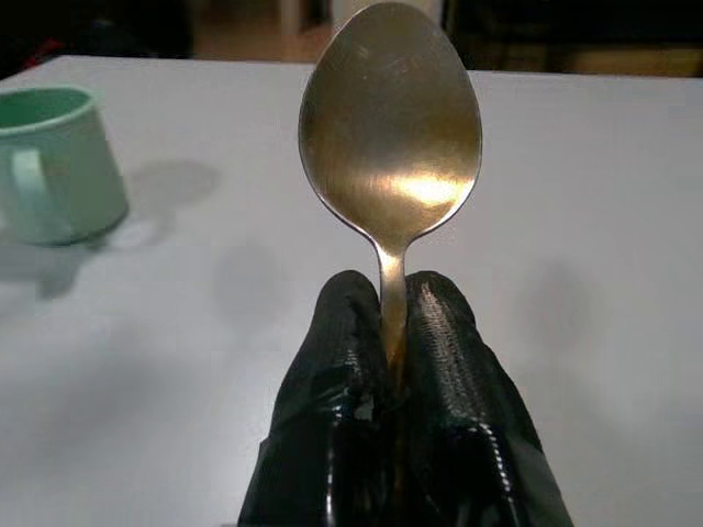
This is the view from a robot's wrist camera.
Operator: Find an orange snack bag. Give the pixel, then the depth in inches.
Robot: Orange snack bag not visible.
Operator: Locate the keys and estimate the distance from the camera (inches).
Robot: Keys not found.
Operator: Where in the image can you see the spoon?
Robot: [389, 133]
